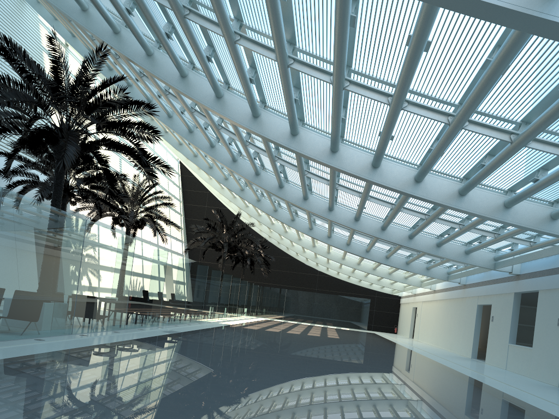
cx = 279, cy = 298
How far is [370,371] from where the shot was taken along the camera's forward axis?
11199 mm

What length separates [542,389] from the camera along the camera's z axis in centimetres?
1144

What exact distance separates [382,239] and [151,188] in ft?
41.1

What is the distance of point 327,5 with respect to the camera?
6.12 m

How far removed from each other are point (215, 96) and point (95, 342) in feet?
19.8

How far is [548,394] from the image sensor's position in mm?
10484

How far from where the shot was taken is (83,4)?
1079 cm

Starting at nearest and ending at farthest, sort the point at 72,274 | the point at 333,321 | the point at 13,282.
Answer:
the point at 13,282, the point at 72,274, the point at 333,321

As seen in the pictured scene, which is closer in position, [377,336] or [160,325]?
[160,325]

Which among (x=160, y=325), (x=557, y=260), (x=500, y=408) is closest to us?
(x=500, y=408)

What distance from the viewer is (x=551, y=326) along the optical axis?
13180 millimetres

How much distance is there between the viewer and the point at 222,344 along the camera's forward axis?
13320mm

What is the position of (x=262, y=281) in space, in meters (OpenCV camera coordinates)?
(-1.46, -1.42, 41.64)

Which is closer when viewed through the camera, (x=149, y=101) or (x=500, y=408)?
(x=500, y=408)

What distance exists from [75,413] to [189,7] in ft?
21.4

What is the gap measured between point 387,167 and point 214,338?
760 cm

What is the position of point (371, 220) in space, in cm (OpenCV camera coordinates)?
(314, -266, 1625)

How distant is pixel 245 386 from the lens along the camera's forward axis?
7202 mm

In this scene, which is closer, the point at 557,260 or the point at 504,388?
the point at 504,388

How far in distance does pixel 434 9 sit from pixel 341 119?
12.6ft

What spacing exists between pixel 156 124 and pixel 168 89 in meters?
10.0

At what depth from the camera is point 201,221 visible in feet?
139

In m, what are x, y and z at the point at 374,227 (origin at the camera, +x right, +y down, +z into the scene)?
(3.25, -2.40, 16.22)
